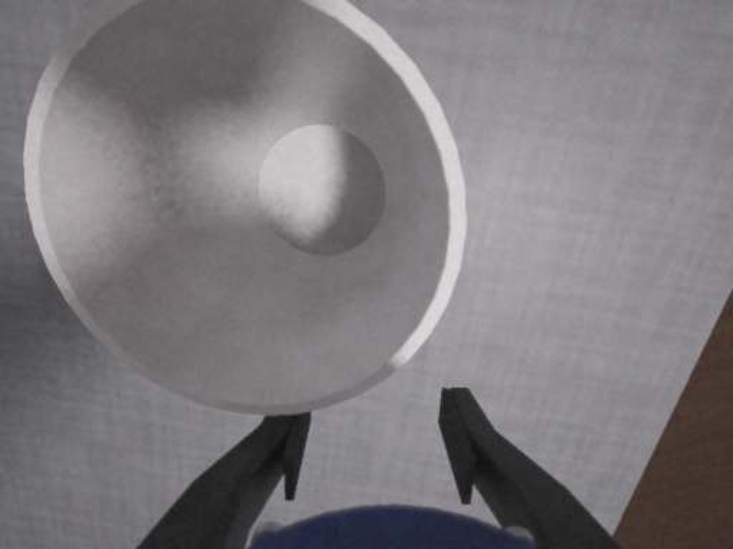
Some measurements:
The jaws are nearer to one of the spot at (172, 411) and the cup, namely the cup.
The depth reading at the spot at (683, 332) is 174 millimeters.
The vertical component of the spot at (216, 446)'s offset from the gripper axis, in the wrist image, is 90 millimeters down.
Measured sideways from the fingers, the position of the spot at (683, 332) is 152 millimeters to the right.
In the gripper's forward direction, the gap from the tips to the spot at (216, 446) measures 82 millimeters.
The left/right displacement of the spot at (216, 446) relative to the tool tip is 92 millimeters to the left.
